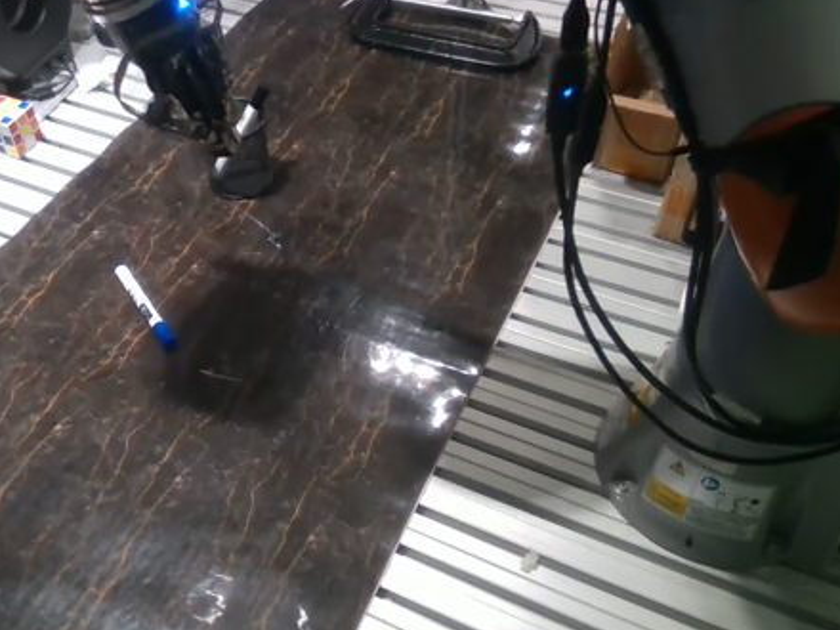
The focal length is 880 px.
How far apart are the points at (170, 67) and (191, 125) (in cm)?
5.2
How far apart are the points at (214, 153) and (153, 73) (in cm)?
11.2
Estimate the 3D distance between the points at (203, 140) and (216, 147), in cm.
1.4
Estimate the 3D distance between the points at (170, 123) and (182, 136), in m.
0.047
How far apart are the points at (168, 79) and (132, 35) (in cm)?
5.0
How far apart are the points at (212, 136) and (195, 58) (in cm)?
7.4
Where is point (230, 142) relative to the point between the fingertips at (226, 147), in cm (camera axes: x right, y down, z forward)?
0.4, -0.5, -0.1
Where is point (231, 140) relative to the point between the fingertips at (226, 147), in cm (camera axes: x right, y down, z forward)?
0.6, -0.7, -0.4
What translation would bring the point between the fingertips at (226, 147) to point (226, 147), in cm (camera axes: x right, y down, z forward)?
0.2, 0.4, -1.8
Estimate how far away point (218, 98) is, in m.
0.812
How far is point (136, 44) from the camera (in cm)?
71.9
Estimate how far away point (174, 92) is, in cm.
75.7
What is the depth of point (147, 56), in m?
0.726
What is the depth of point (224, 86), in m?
0.820
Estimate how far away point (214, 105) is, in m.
0.814
